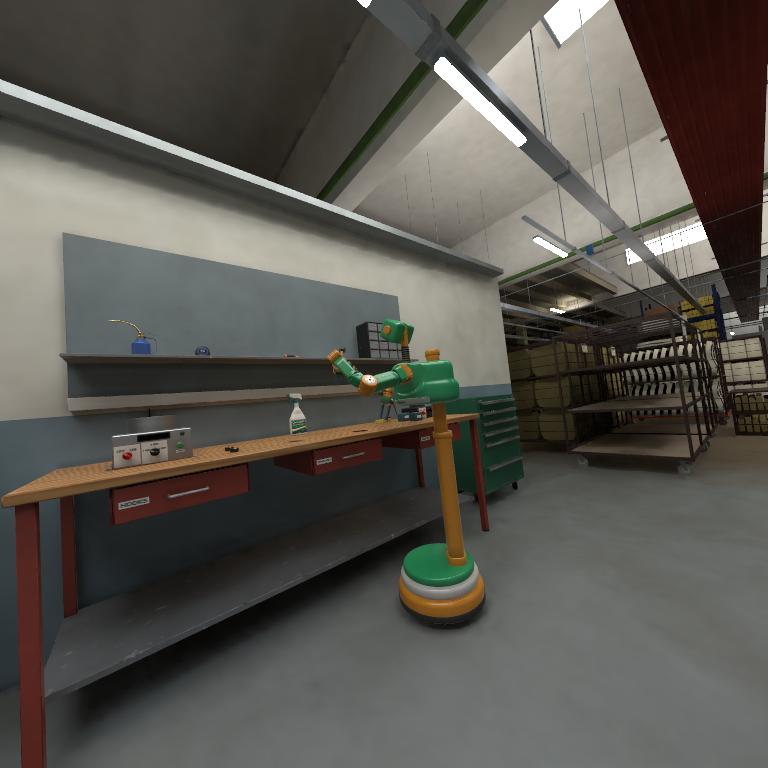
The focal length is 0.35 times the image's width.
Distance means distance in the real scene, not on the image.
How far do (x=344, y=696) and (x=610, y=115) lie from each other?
13.159 meters

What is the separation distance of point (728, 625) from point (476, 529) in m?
1.272

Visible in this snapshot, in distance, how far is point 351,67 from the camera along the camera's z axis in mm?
6281

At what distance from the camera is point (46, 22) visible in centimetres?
545.0

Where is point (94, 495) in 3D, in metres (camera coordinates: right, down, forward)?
(-1.399, 0.539, 1.467)

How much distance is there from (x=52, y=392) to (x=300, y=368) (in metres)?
1.226

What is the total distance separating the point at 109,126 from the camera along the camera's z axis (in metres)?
1.543

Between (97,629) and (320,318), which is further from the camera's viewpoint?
(320,318)

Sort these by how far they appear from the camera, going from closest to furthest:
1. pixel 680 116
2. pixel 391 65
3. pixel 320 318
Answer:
pixel 320 318 < pixel 680 116 < pixel 391 65

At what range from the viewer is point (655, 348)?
21.535 feet

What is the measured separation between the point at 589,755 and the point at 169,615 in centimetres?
151.4

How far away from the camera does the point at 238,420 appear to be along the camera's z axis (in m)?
1.904

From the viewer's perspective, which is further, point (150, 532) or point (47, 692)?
point (150, 532)

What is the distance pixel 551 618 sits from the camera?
1.329m

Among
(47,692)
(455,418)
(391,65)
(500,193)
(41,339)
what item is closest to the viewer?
(47,692)

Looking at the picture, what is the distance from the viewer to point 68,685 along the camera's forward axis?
3.147 feet

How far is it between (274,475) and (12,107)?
219.3 cm

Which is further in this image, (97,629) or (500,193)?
(500,193)

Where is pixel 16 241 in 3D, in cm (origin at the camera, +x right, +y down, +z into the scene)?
(-169.5, -65.7, 140.1)

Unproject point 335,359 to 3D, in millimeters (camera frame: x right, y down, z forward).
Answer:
(-211, -106, 1319)

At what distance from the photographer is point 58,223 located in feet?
4.904

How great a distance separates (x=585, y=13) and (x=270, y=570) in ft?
34.841

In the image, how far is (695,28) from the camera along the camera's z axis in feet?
10.559
